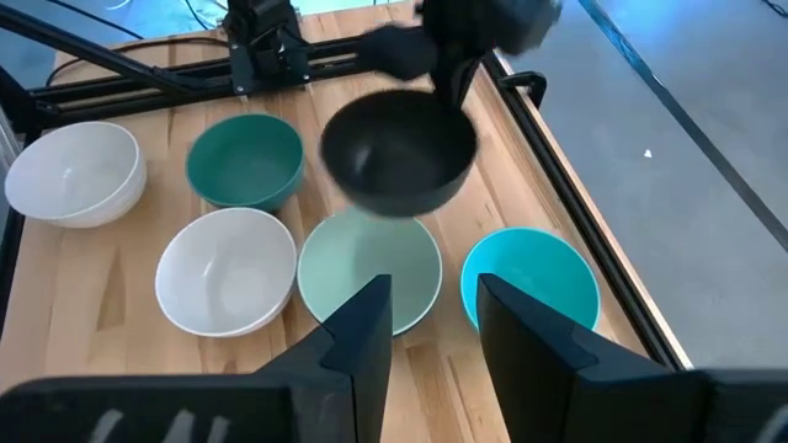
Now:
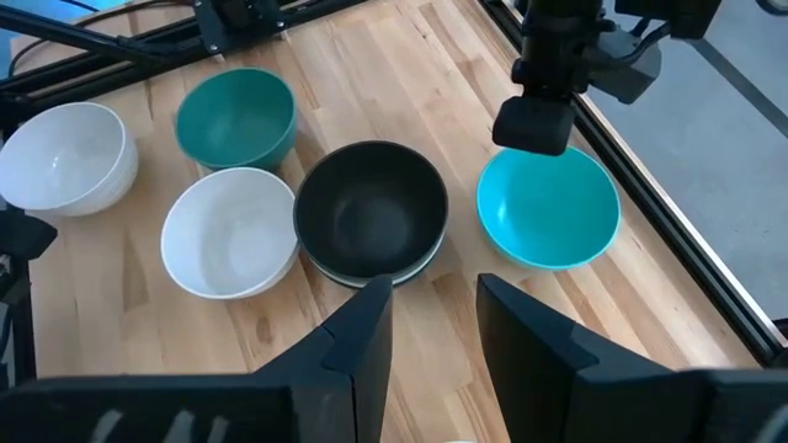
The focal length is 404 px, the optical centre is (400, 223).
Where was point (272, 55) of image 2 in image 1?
[293, 104]
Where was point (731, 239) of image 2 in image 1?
[720, 342]
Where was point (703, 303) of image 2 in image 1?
hidden
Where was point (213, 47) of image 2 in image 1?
[239, 88]
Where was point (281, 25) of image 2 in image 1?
[306, 78]
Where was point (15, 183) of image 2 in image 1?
[23, 189]
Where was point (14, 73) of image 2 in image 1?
[51, 83]
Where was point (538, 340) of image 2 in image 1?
on the gripper
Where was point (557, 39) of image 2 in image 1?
moved
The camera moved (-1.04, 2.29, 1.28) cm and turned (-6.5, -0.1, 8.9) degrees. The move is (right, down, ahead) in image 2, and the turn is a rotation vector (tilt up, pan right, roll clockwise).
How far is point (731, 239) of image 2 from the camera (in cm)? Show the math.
In image 1: (720, 342)
Lens distortion: small
Corrected for the turn = (720, 342) rotated by (6.5, 0.1, -8.9) degrees = (726, 244)
Parallax in x = 726 - 731 = -5 px, too small to triangulate
Depth ≈ 135.6 cm
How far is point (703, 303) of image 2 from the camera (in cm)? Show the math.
In image 1: hidden, so can't triangulate
Depth ≈ 45.3 cm
